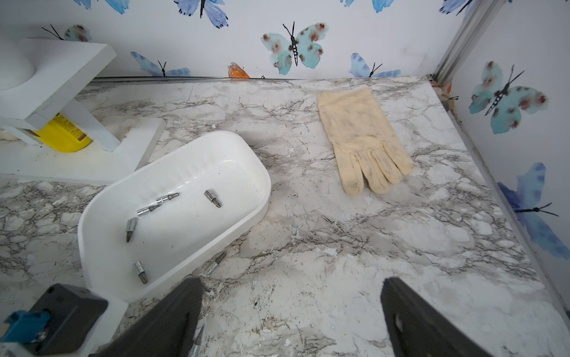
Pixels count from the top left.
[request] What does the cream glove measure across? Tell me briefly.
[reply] Width-wise, the cream glove comes in at 12.8 centimetres.
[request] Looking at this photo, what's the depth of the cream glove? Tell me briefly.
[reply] From the lens, the cream glove is about 37.6 centimetres away.
